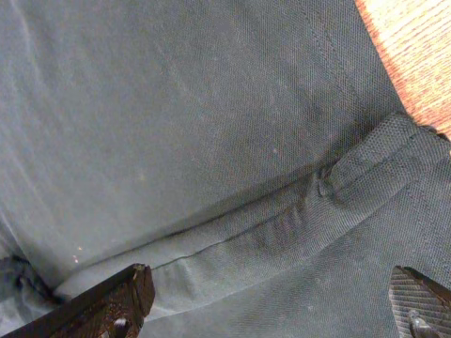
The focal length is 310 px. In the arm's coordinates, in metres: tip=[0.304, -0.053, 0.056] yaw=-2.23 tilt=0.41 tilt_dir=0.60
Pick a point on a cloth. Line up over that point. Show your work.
Cloth: pixel (175, 113)
Where the gripper would land: (324, 200)
Gap right in the image: about -0.092 m
Gap up in the image: about 0.039 m
Image right, in the arm's axes = (cos(yaw), sin(yaw)) = (cos(-2.23), sin(-2.23)) = (-0.612, -0.790)
Image up, in the arm's axes = (-sin(yaw), cos(yaw)) = (0.790, -0.612)
Move = gap right * image right + gap up * image up = -0.092 * (-0.612, -0.790) + 0.039 * (0.790, -0.612) = (0.087, 0.049) m
Goal = tip + move = (0.304, -0.053) + (0.087, 0.049) = (0.391, -0.004) m
Length of the move = sqrt(0.087^2 + 0.049^2) = 0.100 m
Lined up already (within 0.02 m)? 0.100 >= 0.02, so no
